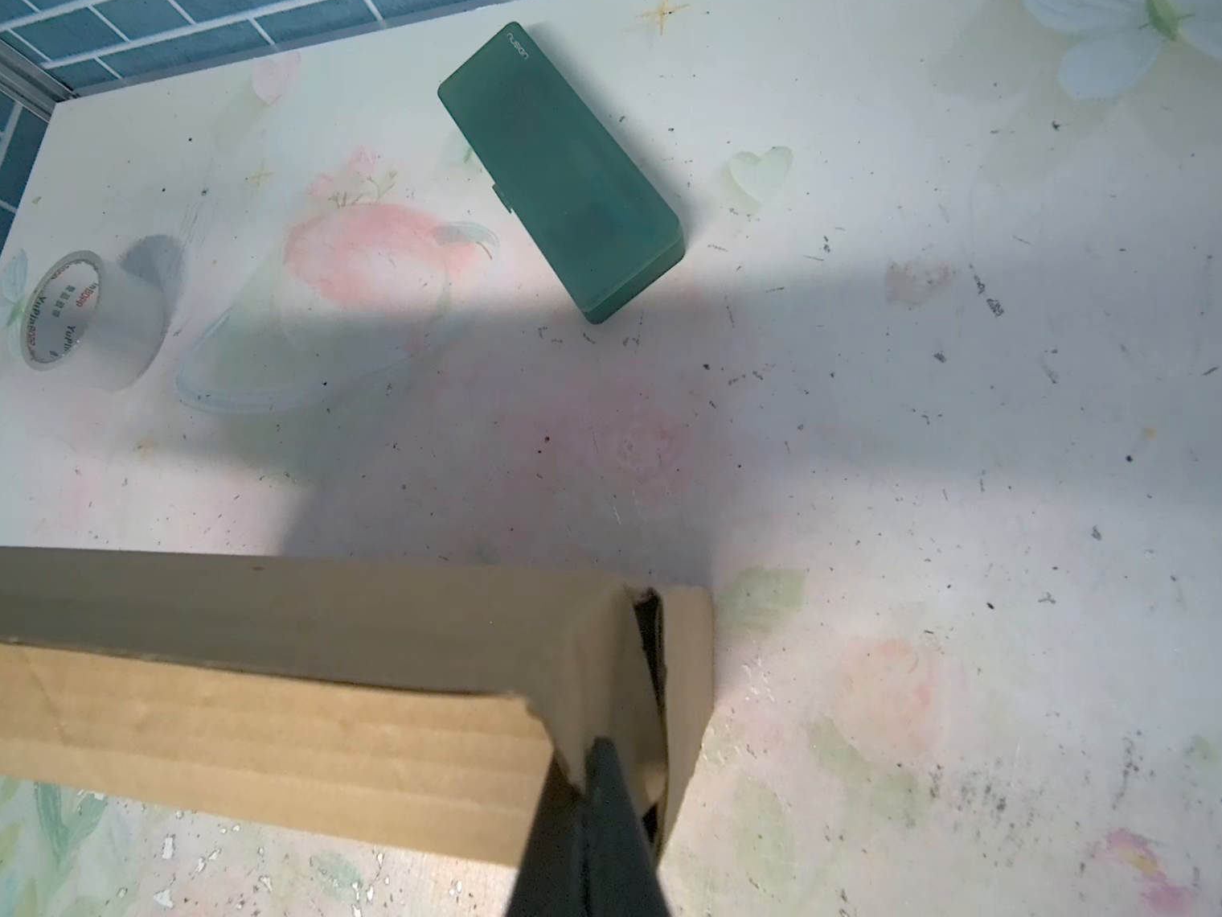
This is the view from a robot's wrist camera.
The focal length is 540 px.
Q: Seen from the wrist camera, is moving the cardboard @ (369,704) toward the white tape roll a move to the right or to the left?
A) left B) right
A: A
Q: Does moving the cardboard @ (369,704) to where the white tape roll is mean moving it farther from the camera or closer to the camera?
A) farther B) closer
A: A
Q: Tell me whether the cardboard @ (369,704) has to head closer to the camera or farther from the camera to reach the dark green block @ (600,221).
A) closer B) farther
A: B
Q: So the gripper opens to 10 cm. Is the dark green block @ (600,221) narrow enough for it?
A) Yes B) No
A: A
Q: Which way across the photo must the cardboard @ (369,704) be dragged so that it reaches the dark green block @ (600,221)? Choose right or left.
A) left B) right
A: B
